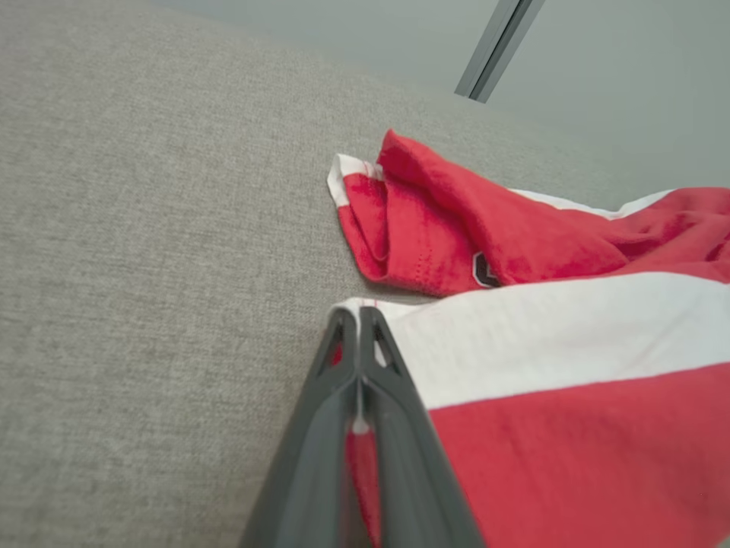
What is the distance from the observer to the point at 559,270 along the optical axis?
15.1cm

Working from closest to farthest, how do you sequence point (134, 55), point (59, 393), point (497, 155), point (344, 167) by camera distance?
1. point (59, 393)
2. point (344, 167)
3. point (134, 55)
4. point (497, 155)

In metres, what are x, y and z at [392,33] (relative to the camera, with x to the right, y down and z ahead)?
(0.040, -0.349, 0.550)

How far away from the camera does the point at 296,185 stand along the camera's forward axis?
0.530 ft

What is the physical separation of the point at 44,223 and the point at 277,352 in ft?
0.27

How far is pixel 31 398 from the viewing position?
0.09m

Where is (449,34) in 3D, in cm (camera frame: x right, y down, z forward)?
(12.4, -35.4, 55.8)

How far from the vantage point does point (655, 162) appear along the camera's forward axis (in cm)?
74.6

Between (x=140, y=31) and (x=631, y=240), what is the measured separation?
29.6cm

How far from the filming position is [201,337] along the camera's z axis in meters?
0.11

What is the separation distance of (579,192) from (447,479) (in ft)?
0.85

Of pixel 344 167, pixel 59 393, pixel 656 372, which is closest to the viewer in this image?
pixel 59 393

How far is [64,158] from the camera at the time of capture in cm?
13.2

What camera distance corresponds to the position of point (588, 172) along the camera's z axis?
29.6 cm

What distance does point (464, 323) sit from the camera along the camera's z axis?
11.8cm

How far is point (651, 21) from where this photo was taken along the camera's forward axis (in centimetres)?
56.1

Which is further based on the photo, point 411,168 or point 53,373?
point 411,168

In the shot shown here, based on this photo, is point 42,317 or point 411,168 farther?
point 411,168

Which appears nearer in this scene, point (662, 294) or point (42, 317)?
point (42, 317)

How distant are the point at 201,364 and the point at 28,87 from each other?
0.491ft

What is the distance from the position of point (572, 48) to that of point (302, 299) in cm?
68.4

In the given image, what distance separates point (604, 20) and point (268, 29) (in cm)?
50.1

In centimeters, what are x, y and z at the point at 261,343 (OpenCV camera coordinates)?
(-3.1, 2.1, 11.1)
